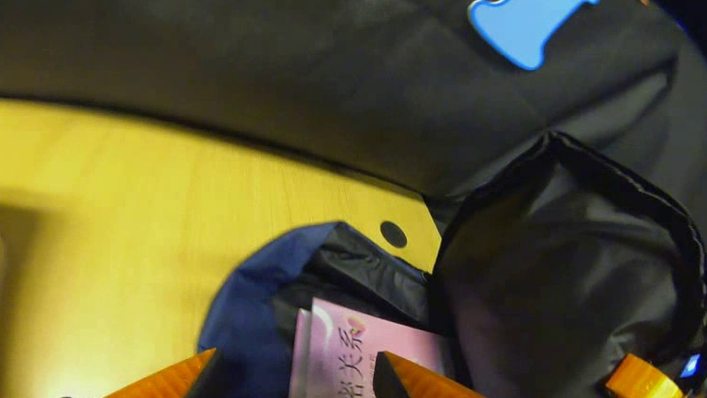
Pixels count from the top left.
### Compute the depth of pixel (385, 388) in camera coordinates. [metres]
Approximately 0.126 metres.

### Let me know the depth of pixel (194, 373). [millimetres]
Approximately 104 millimetres.

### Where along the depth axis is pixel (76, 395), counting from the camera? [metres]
Approximately 0.112 metres.

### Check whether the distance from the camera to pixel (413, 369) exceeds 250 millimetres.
No.

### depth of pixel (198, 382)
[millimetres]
Approximately 98 millimetres.

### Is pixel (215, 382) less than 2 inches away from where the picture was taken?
No.

